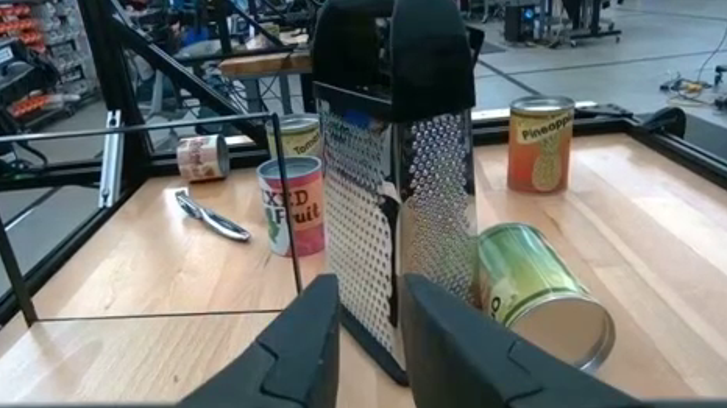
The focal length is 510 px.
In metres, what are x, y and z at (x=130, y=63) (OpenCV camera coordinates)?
(-0.337, -0.204, 0.713)

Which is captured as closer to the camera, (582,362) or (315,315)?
(315,315)

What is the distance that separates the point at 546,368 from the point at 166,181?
744 millimetres

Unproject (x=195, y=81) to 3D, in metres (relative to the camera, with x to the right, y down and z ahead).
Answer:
(-0.243, -0.177, 0.721)

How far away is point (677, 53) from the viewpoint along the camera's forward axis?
15.166 feet

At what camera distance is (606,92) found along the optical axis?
3877mm

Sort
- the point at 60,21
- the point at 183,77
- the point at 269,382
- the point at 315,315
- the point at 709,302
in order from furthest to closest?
1. the point at 60,21
2. the point at 183,77
3. the point at 709,302
4. the point at 315,315
5. the point at 269,382

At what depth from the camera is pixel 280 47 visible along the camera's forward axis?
204.3 cm

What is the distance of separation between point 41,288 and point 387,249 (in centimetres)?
38.3

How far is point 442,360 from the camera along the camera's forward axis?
0.08m

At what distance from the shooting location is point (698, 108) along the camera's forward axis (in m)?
3.75

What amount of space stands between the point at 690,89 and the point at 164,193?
4172 millimetres

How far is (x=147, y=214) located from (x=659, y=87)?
4.14 metres

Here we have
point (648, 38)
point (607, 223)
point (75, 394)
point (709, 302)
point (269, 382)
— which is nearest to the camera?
point (269, 382)

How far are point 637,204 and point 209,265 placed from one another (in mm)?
444

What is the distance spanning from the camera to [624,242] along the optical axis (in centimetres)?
47.6

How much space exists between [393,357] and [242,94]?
6.260ft

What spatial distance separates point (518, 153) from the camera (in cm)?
58.6

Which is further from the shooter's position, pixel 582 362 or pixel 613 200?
pixel 613 200

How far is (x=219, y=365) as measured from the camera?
29.7 cm

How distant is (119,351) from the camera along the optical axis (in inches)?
12.42

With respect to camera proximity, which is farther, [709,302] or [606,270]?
[606,270]

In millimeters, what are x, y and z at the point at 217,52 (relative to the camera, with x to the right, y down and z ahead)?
(-608, -631, 2079)
